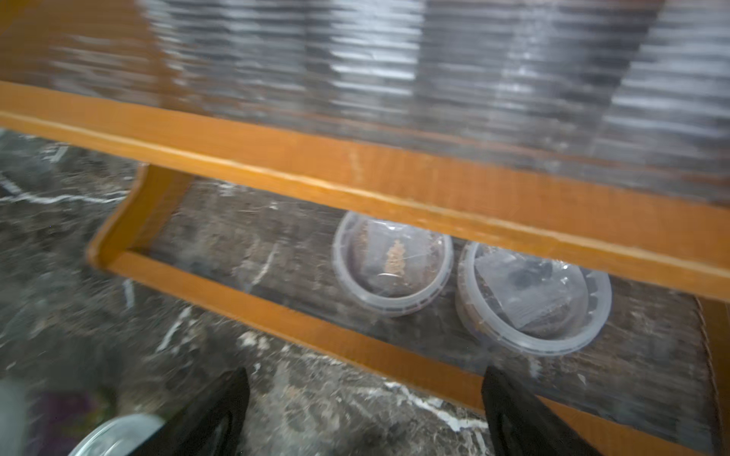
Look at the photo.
Looking through the camera, the point at [138, 25] is about 0.141 meters away.
From where the picture was taken, the point at [611, 429] is about 0.149 meters away.
The segment joining the point at [229, 415] and the point at [264, 211] has a length of 0.207 meters.
The point at [456, 436] lies at roughly 0.174 meters from the camera.
